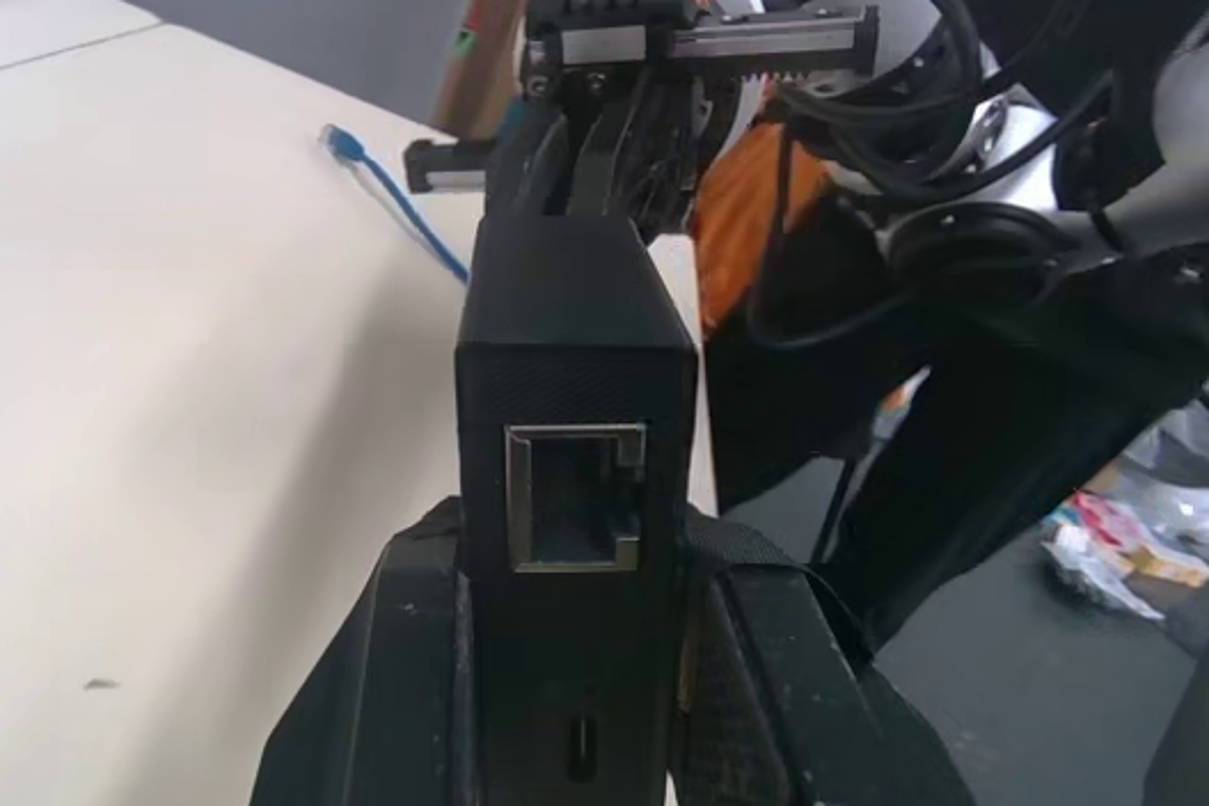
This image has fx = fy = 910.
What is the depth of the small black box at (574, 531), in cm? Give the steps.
True span ~ 1.8 cm
Edges: (465, 531), (676, 531)
Span in pixels = 676 - 465 = 211 px
Depth = focal length * true span / span in pixels = 910 * 1.8 / 211 = 7.8 cm
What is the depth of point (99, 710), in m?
0.215
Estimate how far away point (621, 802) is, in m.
0.088
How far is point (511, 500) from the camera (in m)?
0.078
